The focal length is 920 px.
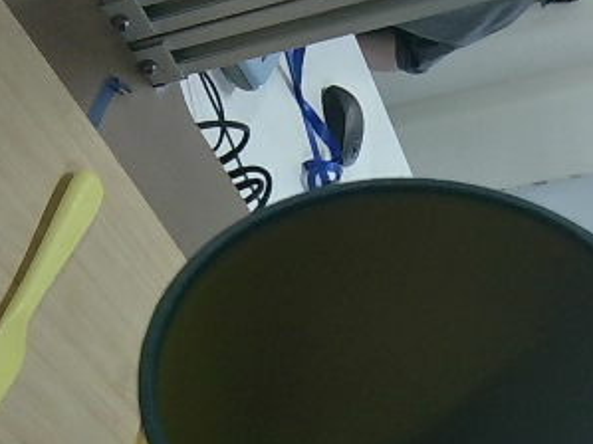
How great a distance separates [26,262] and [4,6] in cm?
11.6

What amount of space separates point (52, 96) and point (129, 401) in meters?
0.154

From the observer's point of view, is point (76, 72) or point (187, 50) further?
point (187, 50)

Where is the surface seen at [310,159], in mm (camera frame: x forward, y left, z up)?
(1128, -17, 75)

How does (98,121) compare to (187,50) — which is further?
(187,50)

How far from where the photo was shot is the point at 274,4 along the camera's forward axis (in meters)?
0.512

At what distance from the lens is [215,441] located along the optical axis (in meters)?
0.166

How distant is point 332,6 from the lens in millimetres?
503

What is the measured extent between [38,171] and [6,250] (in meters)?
0.047

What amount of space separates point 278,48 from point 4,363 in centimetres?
24.3

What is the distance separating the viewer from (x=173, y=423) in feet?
0.495

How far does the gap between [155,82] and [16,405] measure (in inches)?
9.42

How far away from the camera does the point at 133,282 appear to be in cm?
48.9

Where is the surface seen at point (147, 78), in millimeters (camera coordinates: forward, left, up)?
(561, 88, 85)

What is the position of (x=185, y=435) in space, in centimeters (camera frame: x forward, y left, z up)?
(15.6, 1.9, -3.6)

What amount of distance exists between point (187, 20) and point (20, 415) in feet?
0.800

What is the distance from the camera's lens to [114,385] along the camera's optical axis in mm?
456

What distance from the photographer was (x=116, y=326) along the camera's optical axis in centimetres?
46.6

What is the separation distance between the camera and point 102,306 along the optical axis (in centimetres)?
45.7

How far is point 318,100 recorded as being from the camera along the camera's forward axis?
1.193 m
